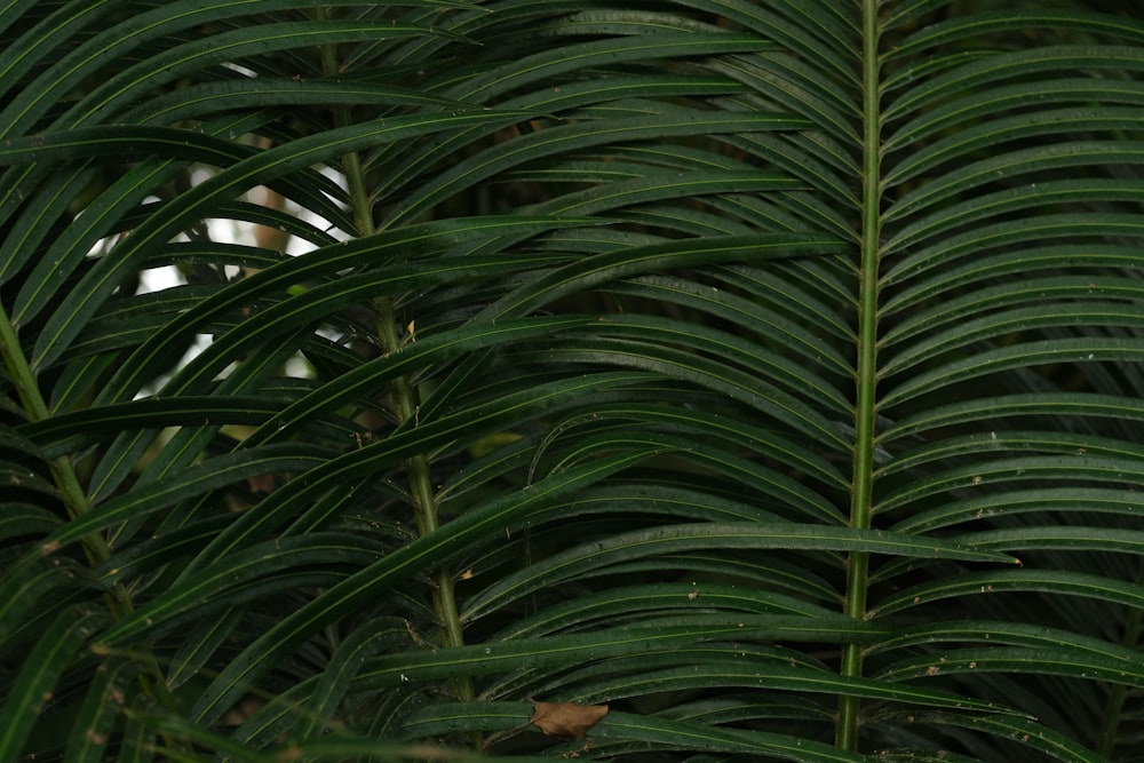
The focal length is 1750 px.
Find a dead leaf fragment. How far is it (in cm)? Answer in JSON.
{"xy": [566, 718], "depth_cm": 109.8}
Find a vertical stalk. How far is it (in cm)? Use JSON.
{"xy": [400, 391], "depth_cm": 122.7}
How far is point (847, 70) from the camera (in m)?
1.308
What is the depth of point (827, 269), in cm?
128.5
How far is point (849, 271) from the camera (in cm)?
129.0
